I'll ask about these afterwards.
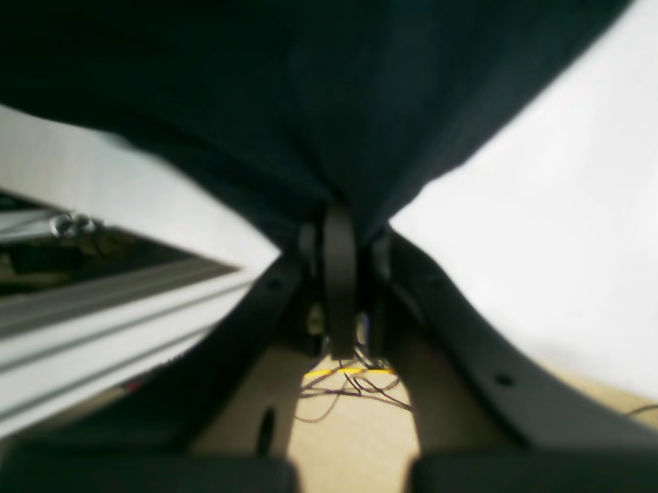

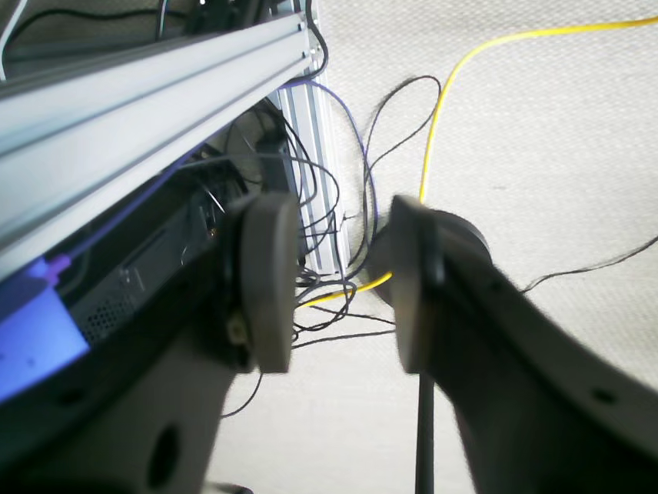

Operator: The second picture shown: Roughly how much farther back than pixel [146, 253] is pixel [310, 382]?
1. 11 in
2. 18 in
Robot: 2
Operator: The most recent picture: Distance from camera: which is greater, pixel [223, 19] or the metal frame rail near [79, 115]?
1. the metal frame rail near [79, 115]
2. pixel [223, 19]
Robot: 2
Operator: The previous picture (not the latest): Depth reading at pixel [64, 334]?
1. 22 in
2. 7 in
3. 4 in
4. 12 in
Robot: 4
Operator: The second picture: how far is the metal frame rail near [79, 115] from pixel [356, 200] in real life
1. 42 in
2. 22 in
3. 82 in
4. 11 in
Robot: 2
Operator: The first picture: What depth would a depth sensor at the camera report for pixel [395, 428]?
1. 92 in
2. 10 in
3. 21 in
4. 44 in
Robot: 4
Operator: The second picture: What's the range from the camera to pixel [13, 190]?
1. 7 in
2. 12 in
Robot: 1
